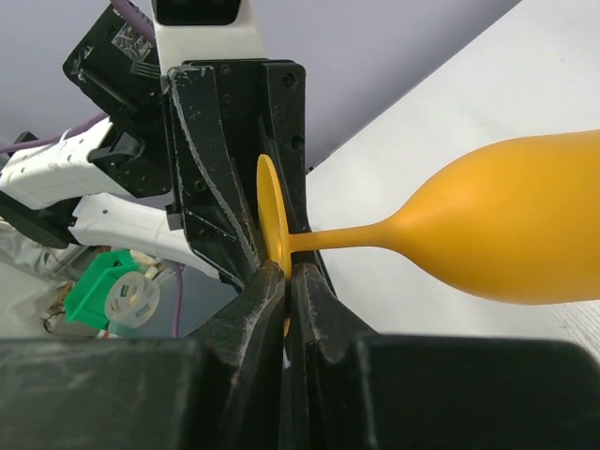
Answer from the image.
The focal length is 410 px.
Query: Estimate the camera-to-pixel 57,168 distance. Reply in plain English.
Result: Pixel 57,168 sits 37.7 cm from the camera.
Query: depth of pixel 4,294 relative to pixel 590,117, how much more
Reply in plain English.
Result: How much farther pixel 4,294 is than pixel 590,117 from the camera: 197.4 cm.
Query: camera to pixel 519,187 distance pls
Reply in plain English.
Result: From where the picture was taken, pixel 519,187 is about 15.4 cm away.
